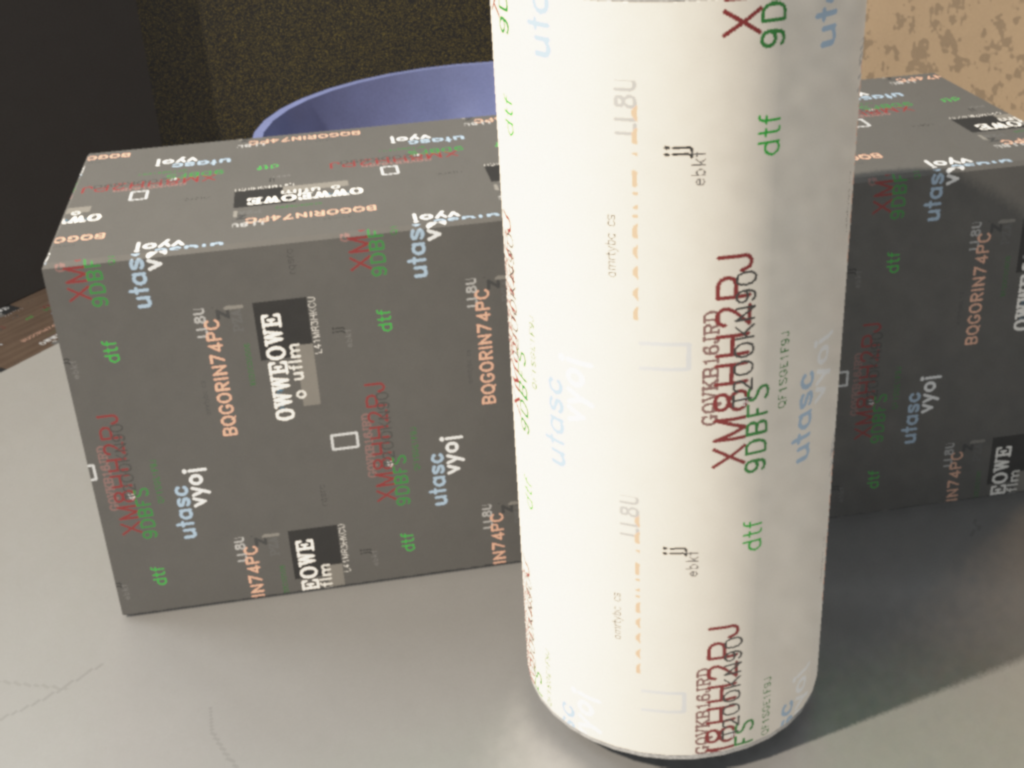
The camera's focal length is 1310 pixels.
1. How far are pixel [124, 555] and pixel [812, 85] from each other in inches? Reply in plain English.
approx 6.5 inches
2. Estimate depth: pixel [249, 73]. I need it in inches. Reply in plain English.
Somewhere near 105.5 inches.
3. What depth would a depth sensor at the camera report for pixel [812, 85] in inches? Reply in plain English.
Estimated at 6.8 inches.
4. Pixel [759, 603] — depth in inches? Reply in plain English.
8.2 inches, roughly.
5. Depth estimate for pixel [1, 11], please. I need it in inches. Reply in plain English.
Estimated at 76.7 inches.
